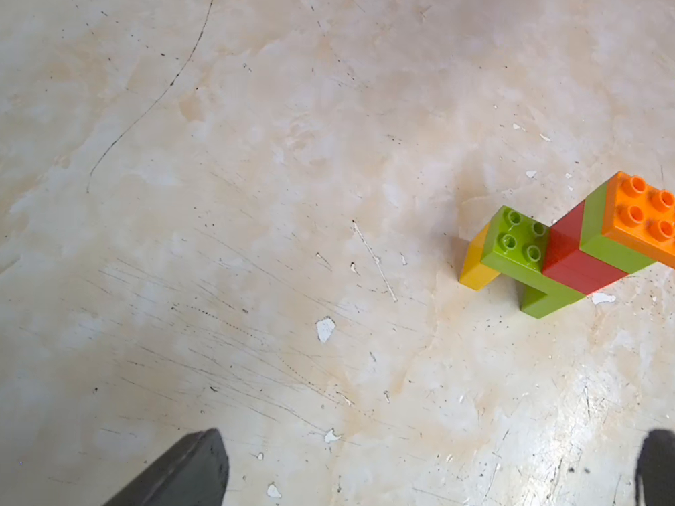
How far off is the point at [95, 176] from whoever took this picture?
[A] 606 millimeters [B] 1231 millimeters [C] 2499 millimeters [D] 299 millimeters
[D]
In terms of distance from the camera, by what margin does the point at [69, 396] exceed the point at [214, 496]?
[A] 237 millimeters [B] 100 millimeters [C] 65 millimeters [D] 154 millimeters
[D]
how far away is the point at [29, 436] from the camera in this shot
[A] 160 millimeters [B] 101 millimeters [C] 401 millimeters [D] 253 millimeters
[D]
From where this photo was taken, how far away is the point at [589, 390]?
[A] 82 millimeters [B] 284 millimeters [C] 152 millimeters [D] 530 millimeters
[B]
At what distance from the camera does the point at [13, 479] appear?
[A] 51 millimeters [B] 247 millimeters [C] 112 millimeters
[B]
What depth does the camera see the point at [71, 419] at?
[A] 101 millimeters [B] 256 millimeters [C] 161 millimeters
[B]
